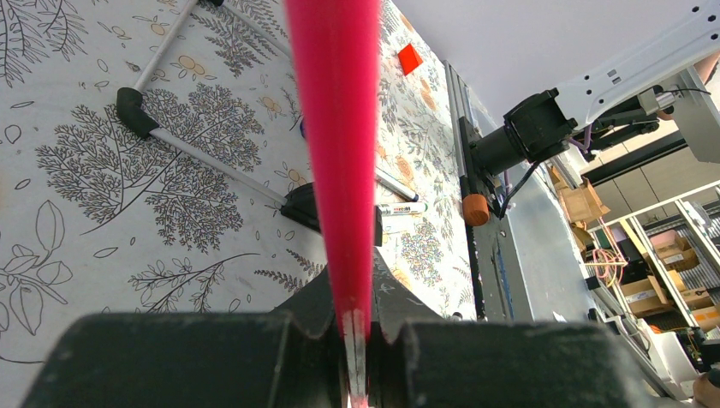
From where this photo was taken, how far away is point <55, 86>? Use a full sentence.

The camera sees point <55, 86> at a depth of 0.16 m.

Distance from point <687, 366> to point <683, 219>? Use a full sentence.

Point <683, 219> and point <687, 366> sit about 3.98 m from each other.

So how far away from us is point <239, 362> in this picture? Use a full sentence.

In camera coordinates, point <239, 362> has a depth of 0.03 m.

How far apart, point to point, are point <98, 339> and point <457, 179>? Use a full sentence.

Measured point to point, point <98, 339> and point <457, 179> are 0.50 m apart.

depth of point <457, 179>
Use a full sentence.

Point <457, 179> lies at roughly 0.50 m from the camera.

Measure how far point <239, 362> and point <55, 86> are from each other. Use a full sentence.

Measured in 3D, the distance from point <239, 362> to point <55, 86> is 0.19 m.

